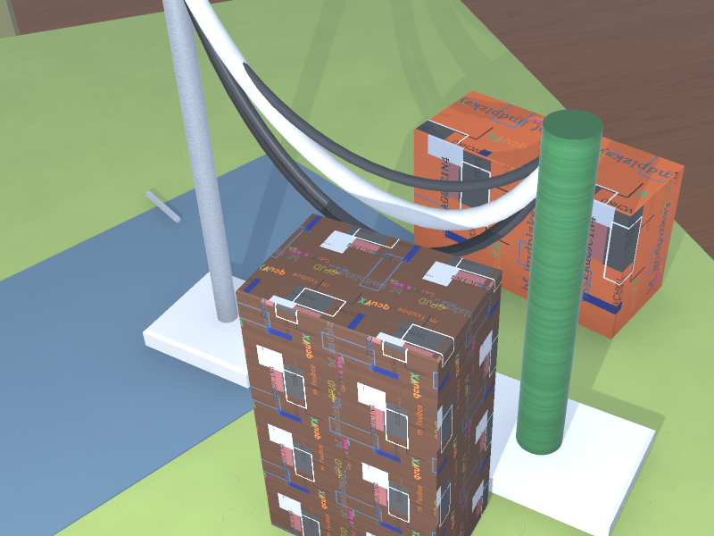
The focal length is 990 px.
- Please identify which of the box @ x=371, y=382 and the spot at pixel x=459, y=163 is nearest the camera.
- Depth-wise, of the box @ x=371, y=382 and the spot at pixel x=459, y=163, the nearer is the box @ x=371, y=382.
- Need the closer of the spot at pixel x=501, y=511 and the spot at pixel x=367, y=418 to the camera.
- Of the spot at pixel x=367, y=418 and the spot at pixel x=501, y=511, the one nearer the lens is the spot at pixel x=367, y=418.
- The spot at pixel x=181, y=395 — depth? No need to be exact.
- The depth of the spot at pixel x=181, y=395 is 59 centimeters.
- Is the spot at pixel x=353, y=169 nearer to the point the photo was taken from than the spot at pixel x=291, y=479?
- no
